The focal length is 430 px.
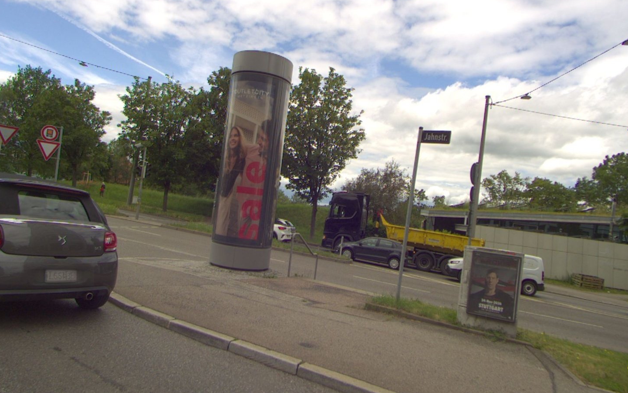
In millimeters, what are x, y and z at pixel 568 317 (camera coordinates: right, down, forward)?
(9567, 4383, 16474)

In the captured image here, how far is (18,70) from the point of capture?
166 ft

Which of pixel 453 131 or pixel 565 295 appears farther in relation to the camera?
pixel 565 295

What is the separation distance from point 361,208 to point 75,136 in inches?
980

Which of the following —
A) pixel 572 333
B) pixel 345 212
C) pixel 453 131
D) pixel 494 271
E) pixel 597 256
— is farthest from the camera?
pixel 597 256

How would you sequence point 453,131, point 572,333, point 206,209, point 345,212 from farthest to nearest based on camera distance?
point 206,209
point 345,212
point 572,333
point 453,131

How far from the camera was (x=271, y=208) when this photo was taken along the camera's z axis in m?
9.92

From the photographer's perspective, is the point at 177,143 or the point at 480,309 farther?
the point at 177,143

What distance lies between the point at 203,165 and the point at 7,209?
1360 inches

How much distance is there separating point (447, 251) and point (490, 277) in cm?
1939

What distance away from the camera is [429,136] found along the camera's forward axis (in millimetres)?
7028

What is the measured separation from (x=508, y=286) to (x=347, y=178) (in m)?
31.7

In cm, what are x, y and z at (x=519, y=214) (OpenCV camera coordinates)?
(1725, 145, 3681)

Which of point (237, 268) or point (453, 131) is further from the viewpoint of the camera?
point (237, 268)

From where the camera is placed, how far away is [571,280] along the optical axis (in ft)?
101

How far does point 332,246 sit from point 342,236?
2.84 ft

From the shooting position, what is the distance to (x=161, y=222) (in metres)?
27.2

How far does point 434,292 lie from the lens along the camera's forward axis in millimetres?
16978

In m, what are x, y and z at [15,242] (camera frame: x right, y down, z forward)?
(-2.75, 0.40, 3.85)

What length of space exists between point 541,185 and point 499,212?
109ft

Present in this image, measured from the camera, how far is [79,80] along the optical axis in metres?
38.9

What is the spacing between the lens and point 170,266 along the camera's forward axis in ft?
30.7

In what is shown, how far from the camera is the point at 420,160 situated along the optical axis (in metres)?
7.10
